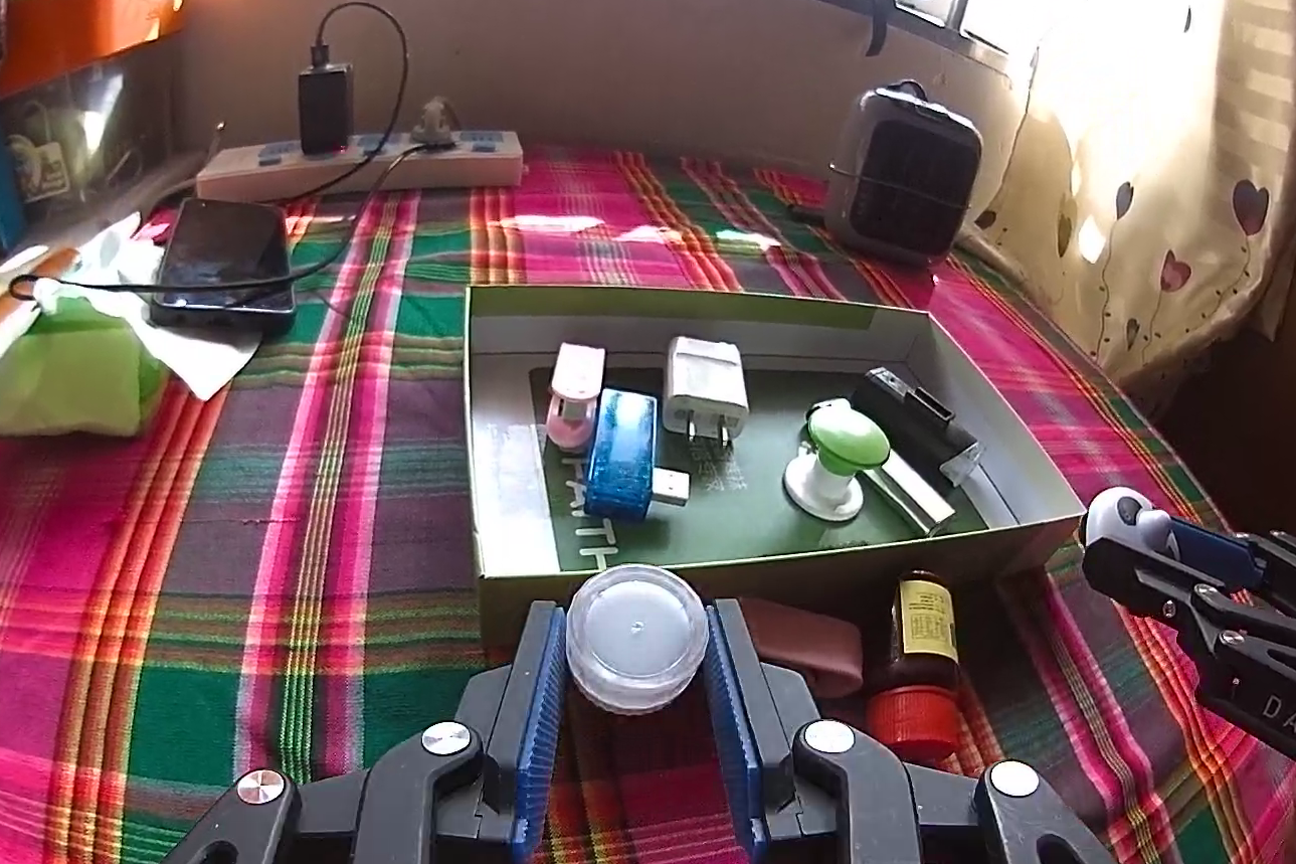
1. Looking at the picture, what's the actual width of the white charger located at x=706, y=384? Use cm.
Close to 3.4 cm.
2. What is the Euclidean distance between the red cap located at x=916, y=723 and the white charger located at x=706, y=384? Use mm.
Best guess: 151 mm.
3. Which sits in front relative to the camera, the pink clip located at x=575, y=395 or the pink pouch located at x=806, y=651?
It looks like the pink pouch is nearer.
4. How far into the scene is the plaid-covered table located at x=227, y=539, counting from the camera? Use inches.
That's 7.1 in.
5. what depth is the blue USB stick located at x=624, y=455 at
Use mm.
It's roughly 216 mm from the lens.
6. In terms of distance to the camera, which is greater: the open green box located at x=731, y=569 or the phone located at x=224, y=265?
My answer is the phone.
